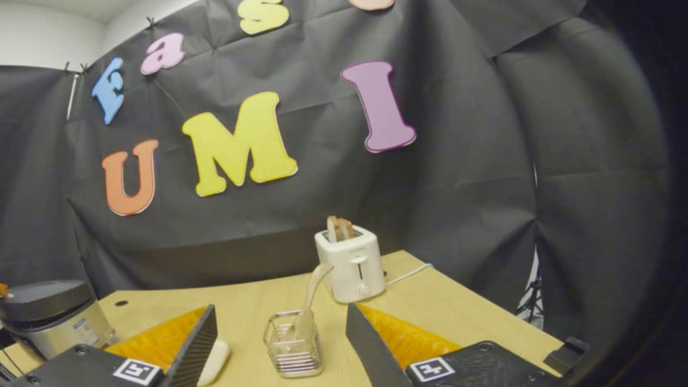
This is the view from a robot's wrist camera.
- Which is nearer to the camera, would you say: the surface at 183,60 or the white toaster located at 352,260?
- Looks like the white toaster located at 352,260.
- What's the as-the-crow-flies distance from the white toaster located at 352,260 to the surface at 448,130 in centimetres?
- I'd say 52.8 cm.
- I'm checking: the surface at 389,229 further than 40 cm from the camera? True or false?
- true
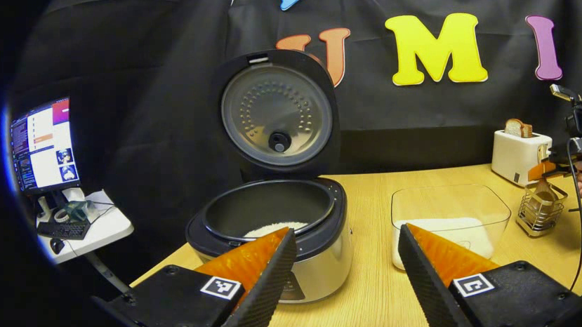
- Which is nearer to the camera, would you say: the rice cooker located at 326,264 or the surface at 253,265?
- Looks like the surface at 253,265.
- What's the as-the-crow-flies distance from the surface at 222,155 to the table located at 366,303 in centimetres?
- I'd say 88.3 cm.
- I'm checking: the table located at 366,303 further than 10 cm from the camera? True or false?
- true
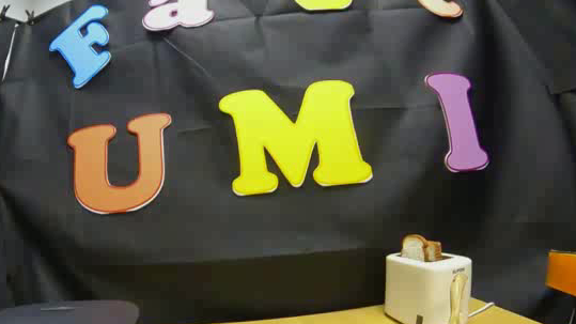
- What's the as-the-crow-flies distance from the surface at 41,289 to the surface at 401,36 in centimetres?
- I'd say 131.9 cm.
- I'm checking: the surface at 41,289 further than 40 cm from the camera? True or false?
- true
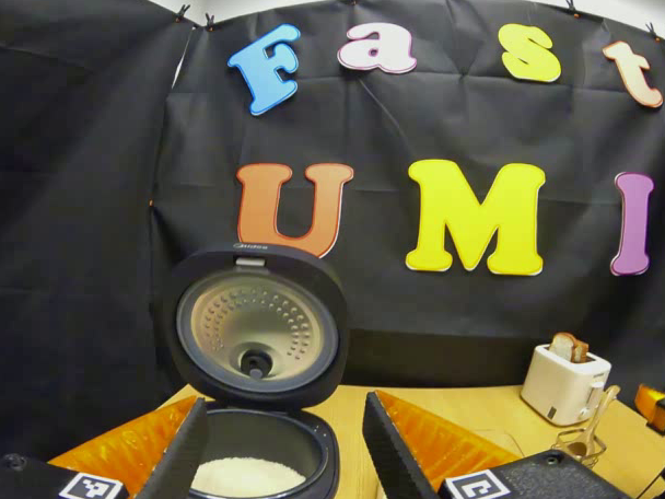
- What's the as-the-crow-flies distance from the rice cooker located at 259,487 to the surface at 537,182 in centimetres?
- I'd say 85.5 cm.
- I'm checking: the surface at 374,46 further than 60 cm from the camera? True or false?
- true
